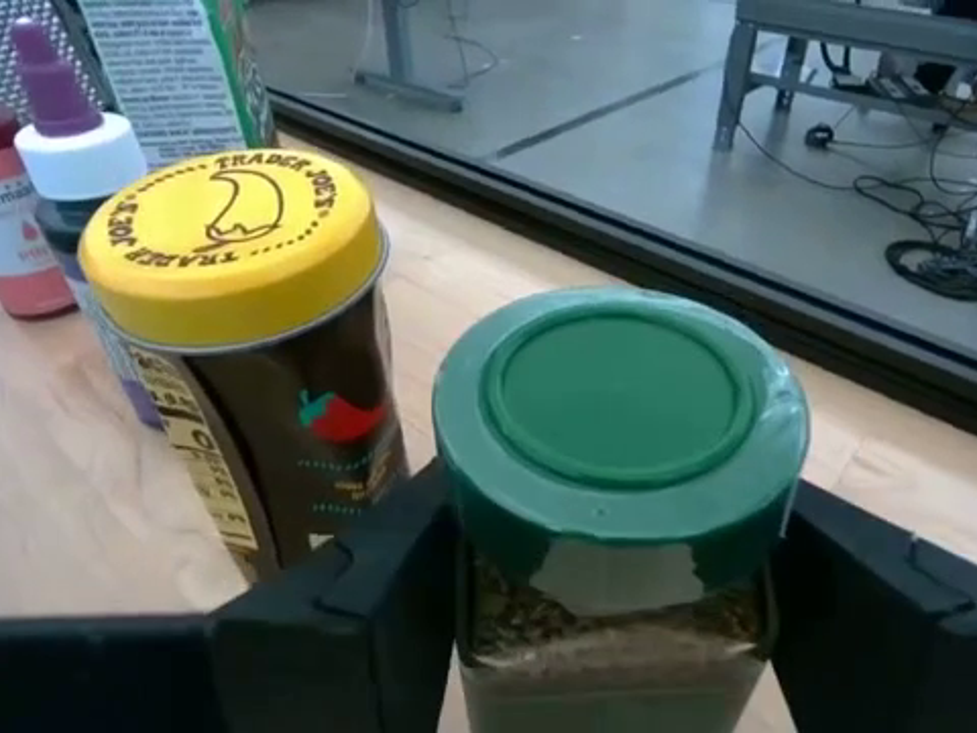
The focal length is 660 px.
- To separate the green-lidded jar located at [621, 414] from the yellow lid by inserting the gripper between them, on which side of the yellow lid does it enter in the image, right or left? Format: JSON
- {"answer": "right"}
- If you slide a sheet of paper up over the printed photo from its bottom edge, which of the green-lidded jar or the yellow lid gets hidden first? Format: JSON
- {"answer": "the green-lidded jar"}
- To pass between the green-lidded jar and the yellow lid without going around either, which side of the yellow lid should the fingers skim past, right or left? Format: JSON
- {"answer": "right"}
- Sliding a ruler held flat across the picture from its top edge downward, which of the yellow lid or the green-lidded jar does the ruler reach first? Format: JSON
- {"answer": "the yellow lid"}
